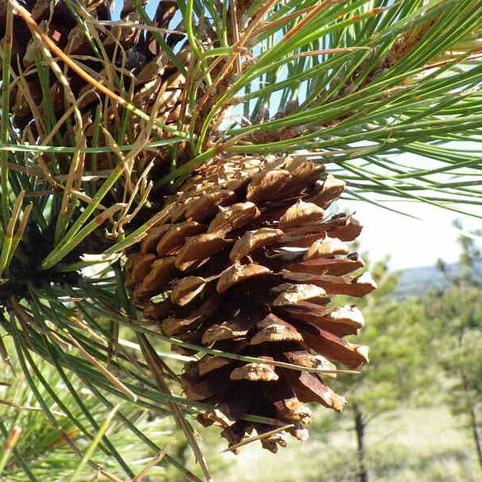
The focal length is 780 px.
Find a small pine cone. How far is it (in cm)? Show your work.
Pixel: (256, 290)
Edges: (242, 157), (273, 449)
Apparent span = √((273 - 242)² + (449 - 157)²) = 294 px
Physical span ≈ 9.0 cm
Depth = focal length × physical span / apparent span = 780 × 9.0 / 294 = 23.9 cm
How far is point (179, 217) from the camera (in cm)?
23.9
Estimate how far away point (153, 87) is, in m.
0.239
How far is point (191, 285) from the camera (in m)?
0.238
